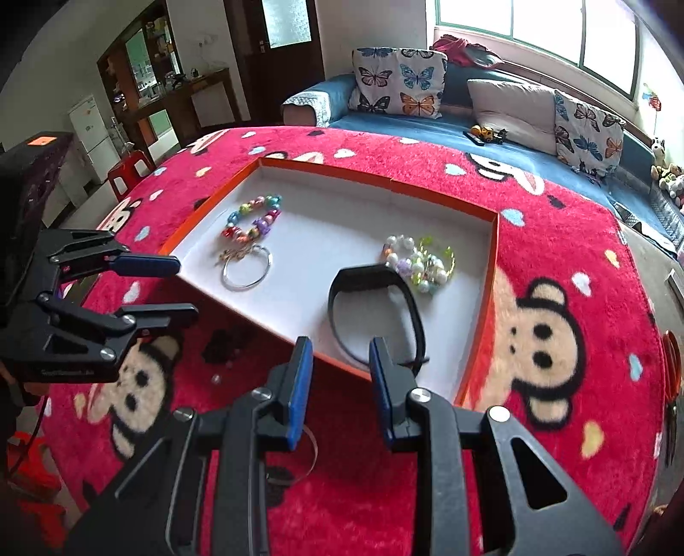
the camera and the point at [172, 175] more than 8 inches apart? Answer yes or no. yes
closer one? the point at [471, 257] / the point at [420, 419]
Reply in plain English. The point at [420, 419] is closest.
What depth does the camera see the point at [399, 328] at, in inches? No need to be exact. Reply in plain English. It's roughly 8 inches from the lens.
what depth is the point at [284, 76] at
In inches, please. No need to be exact. Reply in plain English. 69 inches or so.
How far from the camera would you say the point at [335, 117] is, in inches? No need to be exact. Reply in plain English. 50 inches or so.
